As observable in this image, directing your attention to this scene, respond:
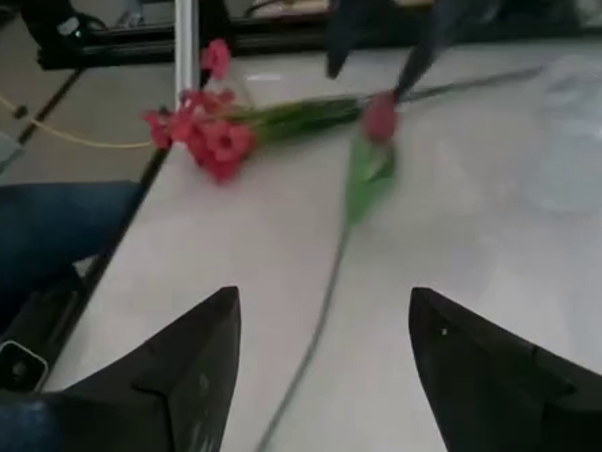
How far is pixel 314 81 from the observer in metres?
0.480

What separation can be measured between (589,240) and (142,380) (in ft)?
1.096

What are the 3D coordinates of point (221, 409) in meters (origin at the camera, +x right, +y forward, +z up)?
(-0.016, 0.086, -0.037)

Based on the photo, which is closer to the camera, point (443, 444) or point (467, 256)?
point (443, 444)

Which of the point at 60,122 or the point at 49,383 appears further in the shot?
the point at 60,122

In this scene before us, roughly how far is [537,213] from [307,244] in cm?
17.3

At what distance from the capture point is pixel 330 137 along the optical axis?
0.421 meters

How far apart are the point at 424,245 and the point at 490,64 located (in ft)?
0.773

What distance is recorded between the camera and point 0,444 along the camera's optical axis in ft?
0.110

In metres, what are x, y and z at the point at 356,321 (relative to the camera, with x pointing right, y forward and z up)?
(0.038, 0.299, -0.065)

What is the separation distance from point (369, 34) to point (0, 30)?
3.178 meters

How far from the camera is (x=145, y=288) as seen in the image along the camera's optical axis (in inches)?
13.61

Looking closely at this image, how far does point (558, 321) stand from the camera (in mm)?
277

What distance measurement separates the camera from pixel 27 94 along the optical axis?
215.6 cm

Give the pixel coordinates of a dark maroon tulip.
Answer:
[379,117]

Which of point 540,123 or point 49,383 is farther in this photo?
point 540,123

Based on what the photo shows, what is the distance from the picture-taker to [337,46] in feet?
0.937

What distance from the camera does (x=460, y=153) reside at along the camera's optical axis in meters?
0.380
